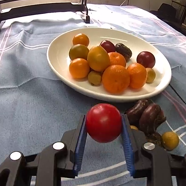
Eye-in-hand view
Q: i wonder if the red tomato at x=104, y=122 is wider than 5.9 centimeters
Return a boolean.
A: false
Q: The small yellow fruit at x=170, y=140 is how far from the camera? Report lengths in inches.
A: It's 6.6 inches away.
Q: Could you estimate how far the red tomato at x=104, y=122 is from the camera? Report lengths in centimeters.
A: Somewhere near 10.3 centimeters.
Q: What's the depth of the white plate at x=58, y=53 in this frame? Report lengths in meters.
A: I'd estimate 0.282 meters.
